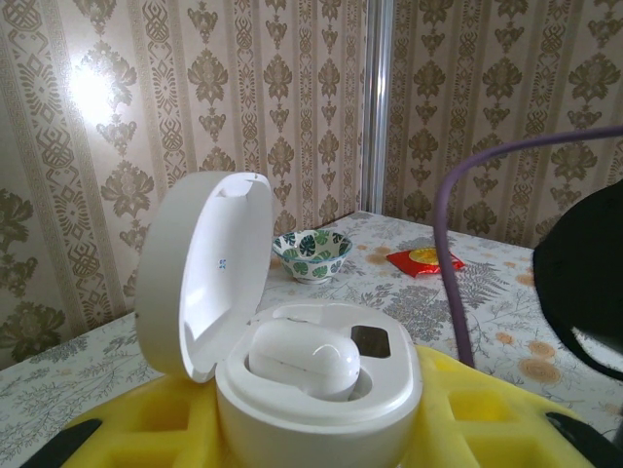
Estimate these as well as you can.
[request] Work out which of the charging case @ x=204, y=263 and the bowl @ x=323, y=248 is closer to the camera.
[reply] The charging case
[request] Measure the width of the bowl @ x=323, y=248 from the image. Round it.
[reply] ~10 centimeters
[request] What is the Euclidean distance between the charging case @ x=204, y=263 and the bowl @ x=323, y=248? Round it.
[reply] ~55 centimeters
